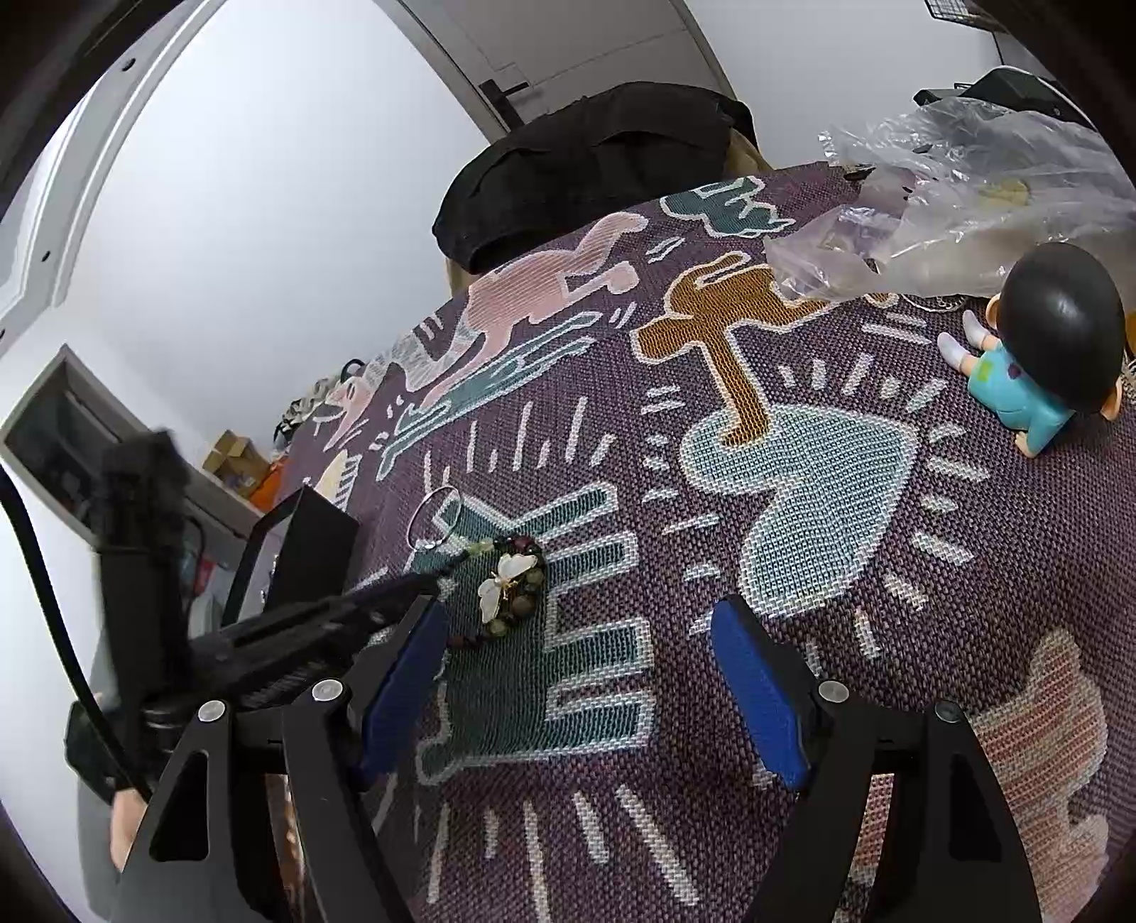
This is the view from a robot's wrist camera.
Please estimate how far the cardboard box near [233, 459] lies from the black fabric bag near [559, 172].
246.9 centimetres
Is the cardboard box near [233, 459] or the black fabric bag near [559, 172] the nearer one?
The black fabric bag
